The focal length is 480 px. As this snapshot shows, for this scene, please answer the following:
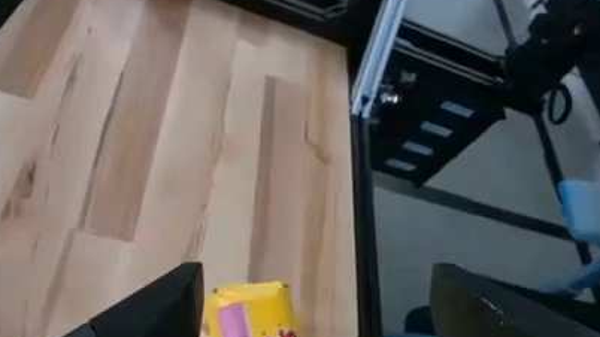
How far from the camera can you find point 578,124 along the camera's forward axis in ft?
8.26

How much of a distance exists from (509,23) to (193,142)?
299.4 centimetres

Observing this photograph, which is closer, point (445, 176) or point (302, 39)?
point (302, 39)

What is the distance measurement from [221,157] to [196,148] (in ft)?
0.07

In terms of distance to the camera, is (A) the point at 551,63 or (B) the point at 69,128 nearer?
(B) the point at 69,128

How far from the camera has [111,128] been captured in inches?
15.39

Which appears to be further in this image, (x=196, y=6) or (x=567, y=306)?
(x=567, y=306)

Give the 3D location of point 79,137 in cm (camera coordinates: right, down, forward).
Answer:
(-17.3, -2.4, 37.4)

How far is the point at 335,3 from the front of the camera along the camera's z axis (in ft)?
2.00

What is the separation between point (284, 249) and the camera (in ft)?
1.29

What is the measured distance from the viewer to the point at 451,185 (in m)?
1.82

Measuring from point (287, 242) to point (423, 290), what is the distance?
1.20 m

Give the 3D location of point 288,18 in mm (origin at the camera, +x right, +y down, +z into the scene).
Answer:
(-13, -169, 560)

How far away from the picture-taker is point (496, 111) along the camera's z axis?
65.2 centimetres

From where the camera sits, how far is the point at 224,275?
0.36 m

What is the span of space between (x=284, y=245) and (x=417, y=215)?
52.35 inches

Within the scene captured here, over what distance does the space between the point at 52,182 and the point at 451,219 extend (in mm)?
1557

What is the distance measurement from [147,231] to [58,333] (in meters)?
0.09

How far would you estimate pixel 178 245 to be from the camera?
35.7cm

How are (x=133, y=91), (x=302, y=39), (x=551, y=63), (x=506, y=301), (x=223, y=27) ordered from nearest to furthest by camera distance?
(x=506, y=301)
(x=133, y=91)
(x=223, y=27)
(x=302, y=39)
(x=551, y=63)

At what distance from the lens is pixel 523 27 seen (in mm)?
3009

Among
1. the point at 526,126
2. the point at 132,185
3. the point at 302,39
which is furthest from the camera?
the point at 526,126

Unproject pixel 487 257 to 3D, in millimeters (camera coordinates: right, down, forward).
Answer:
(648, 310, 1685)
